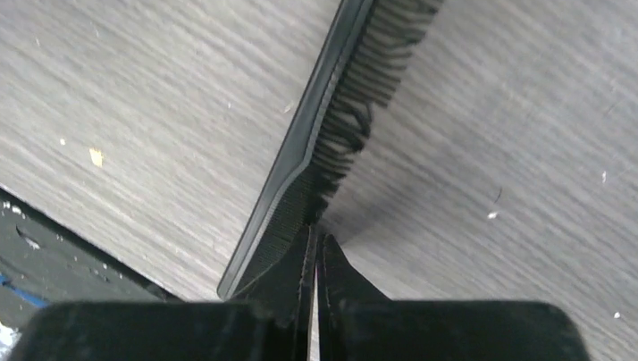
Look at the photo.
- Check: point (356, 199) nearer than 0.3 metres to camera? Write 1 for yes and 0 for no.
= 1
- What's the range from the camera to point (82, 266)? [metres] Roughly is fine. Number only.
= 0.20
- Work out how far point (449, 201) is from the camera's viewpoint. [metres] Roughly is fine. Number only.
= 0.13
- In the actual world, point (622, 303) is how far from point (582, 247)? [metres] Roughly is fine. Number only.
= 0.03
